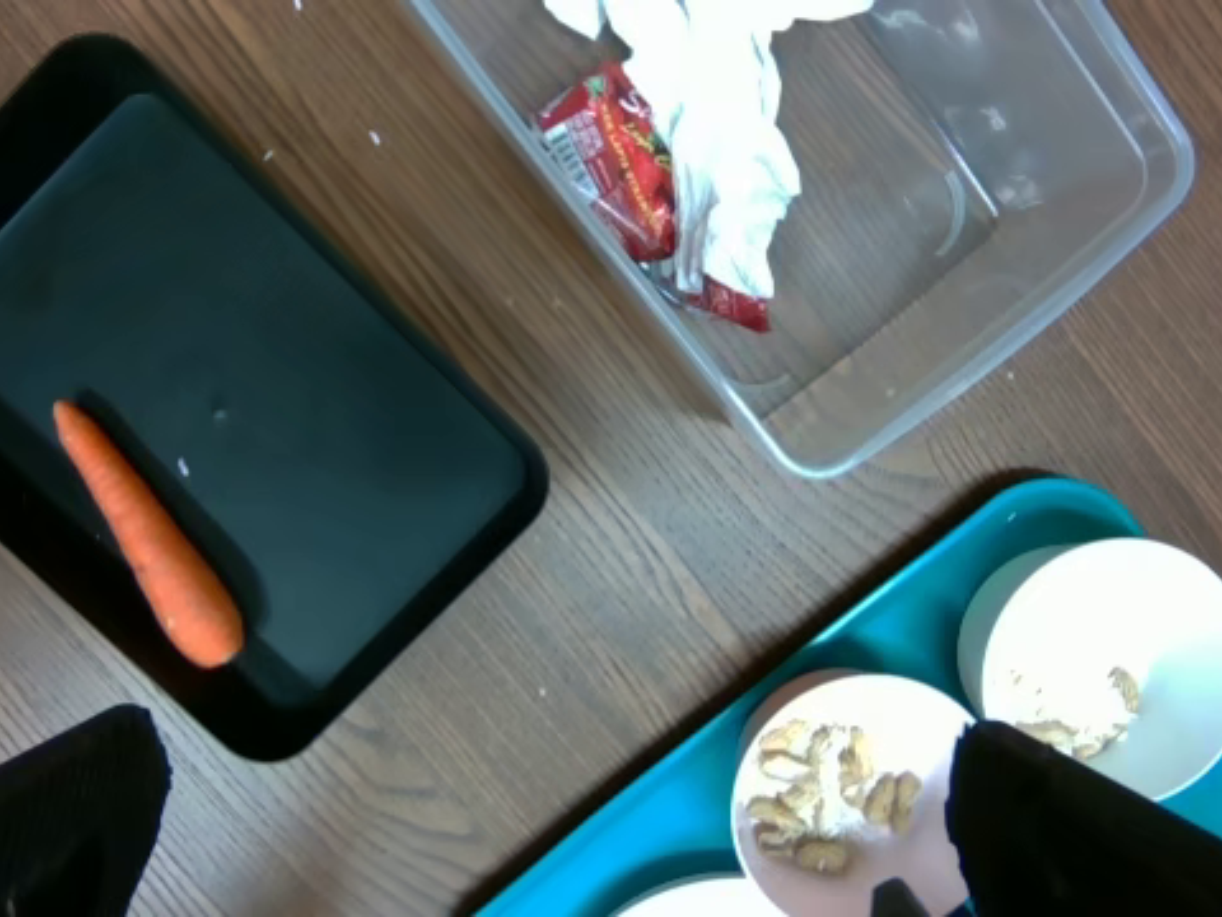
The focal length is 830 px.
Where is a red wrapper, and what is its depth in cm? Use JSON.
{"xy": [604, 143], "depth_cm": 34.9}
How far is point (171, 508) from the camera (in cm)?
38.1
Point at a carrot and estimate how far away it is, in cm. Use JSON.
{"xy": [187, 594], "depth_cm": 36.3}
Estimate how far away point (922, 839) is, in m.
0.387
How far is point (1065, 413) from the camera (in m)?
0.396
